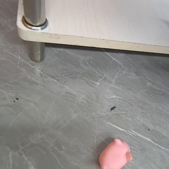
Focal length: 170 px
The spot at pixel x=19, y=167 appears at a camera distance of 21.0 cm.
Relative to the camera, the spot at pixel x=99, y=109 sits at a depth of 26.5 cm.
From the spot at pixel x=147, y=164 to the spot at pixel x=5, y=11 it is 33.6 cm.
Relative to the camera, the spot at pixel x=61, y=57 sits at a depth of 30.6 cm.
